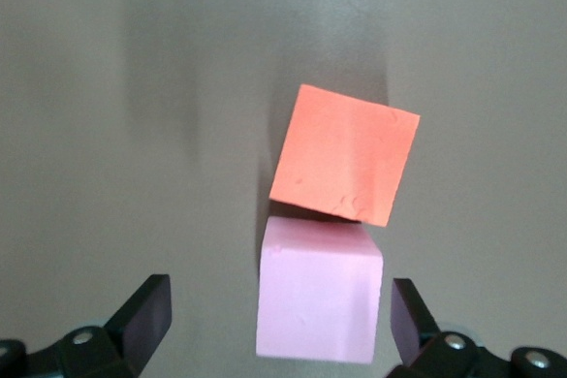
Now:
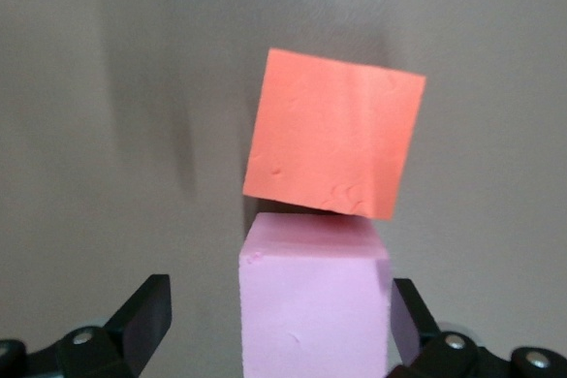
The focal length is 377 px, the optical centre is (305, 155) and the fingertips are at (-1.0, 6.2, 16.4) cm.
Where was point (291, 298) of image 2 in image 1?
[302, 286]
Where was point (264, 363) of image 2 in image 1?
[274, 340]
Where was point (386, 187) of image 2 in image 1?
[384, 200]
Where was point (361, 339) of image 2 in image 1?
[355, 323]
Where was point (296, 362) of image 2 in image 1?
[301, 339]
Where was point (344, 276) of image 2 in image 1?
[345, 270]
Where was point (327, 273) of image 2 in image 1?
[331, 267]
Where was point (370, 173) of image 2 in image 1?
[372, 188]
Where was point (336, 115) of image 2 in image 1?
[349, 140]
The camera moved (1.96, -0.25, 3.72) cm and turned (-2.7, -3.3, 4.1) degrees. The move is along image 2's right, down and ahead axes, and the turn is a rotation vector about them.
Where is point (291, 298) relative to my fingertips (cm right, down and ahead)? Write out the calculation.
Match in image 1: (302, 286)
Lens distortion: small
With the camera's turn undone = (302, 286) rotated by (2.7, 3.3, -4.1) degrees = (332, 266)
Parallax in x = 332 - 291 = 41 px
Pixels from centre = 332 - 305 = 27 px
Depth = (focal length · move right - pixels from centre · move ahead) / parallax = (377 · 1.96 - 27 · 3.72) / 41 = (738.92 - 100.44) / 41 = 638.48 / 41 = 15.6 cm
Right of the camera = (x - centre x) · depth / focal length = (291 - 305) · 15.6 / 377 = -0.6 cm
Down from the camera = (y - centre y) · depth / focal length = (298 - 155) · 15.6 / 377 = 5.9 cm
From the fingertips = (right, down, depth) - fingertips = (-0.6, 5.9, 15.6) - (-1.0, 6.2, 16.4) = (0.4, -0.3, -0.8) cm
Would the fingertips close on that exact spot? yes
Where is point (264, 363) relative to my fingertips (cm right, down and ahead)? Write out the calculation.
Match in image 1: (274, 340)
Lens distortion: small
With the camera's turn undone = (274, 340) rotated by (2.7, 3.3, -4.1) degrees = (309, 319)
Parallax in x = 309 - 264 = 45 px
Pixels from centre = 309 - 305 = 4 px
Depth = (focal length · move right - pixels from centre · move ahead) / parallax = (377 · 1.96 - 4 · 3.72) / 45 = (738.92 - 14.88) / 45 = 724.04 / 45 = 16.1 cm
Right of the camera = (x - centre x) · depth / focal length = (264 - 305) · 16.1 / 377 = -1.8 cm
Down from the camera = (y - centre y) · depth / focal length = (363 - 155) · 16.1 / 377 = 8.9 cm
From the fingertips = (right, down, depth) - fingertips = (-1.8, 8.9, 16.1) - (-1.0, 6.2, 16.4) = (-0.8, 2.7, -0.3) cm
Would the fingertips close on that exact spot? no
